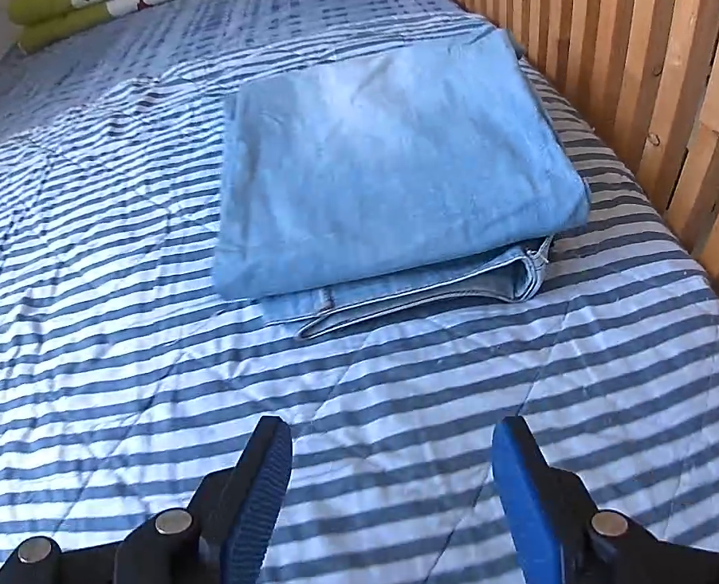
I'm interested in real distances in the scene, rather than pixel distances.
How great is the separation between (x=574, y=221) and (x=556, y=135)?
66mm

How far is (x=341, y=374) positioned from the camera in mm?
301

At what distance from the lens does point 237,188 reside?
0.344 m

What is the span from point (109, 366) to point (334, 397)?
0.578 feet

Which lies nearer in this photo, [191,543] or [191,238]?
[191,543]

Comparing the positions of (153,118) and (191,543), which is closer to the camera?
(191,543)

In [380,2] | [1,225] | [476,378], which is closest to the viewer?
[476,378]

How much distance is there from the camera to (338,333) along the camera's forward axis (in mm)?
321

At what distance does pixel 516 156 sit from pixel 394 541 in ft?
0.801

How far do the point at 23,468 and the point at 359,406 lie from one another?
0.256 meters

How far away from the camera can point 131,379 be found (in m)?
0.321

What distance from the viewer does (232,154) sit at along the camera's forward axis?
0.369 meters

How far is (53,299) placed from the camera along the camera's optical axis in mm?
387

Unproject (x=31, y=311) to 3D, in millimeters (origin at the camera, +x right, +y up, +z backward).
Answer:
(-303, -17, -382)

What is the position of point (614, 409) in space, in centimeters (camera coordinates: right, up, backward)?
(14.8, -6.9, -25.5)

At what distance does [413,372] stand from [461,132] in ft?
0.559

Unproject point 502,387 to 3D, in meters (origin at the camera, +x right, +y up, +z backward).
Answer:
(0.084, -0.056, -0.278)

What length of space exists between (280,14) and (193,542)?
3.009 feet

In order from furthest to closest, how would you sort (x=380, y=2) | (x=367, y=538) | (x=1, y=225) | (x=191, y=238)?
1. (x=380, y=2)
2. (x=1, y=225)
3. (x=191, y=238)
4. (x=367, y=538)

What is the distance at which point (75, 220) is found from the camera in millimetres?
454

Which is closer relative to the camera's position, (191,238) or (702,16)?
(702,16)

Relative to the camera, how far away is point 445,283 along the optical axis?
0.965ft

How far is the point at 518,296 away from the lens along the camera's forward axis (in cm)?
31.3
